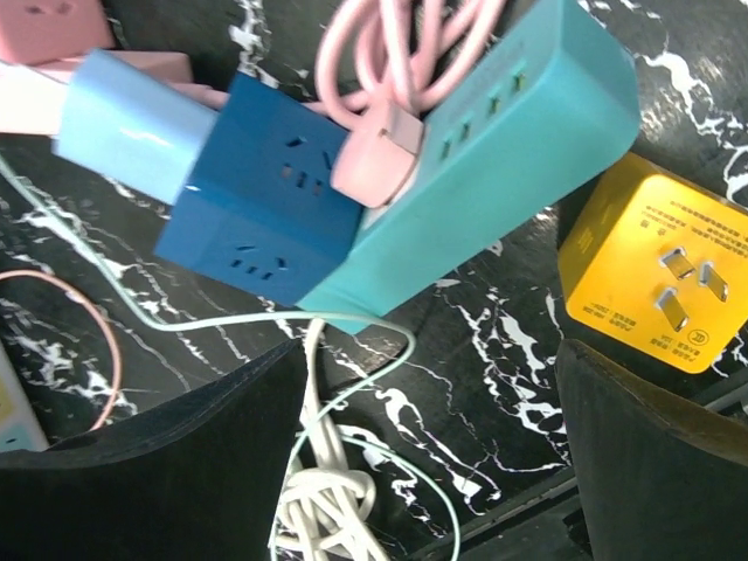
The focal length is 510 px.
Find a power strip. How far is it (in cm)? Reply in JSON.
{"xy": [533, 125], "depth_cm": 13.0}
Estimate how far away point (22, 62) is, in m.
0.19
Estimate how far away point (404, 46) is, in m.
0.18
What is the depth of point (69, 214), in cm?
28.6
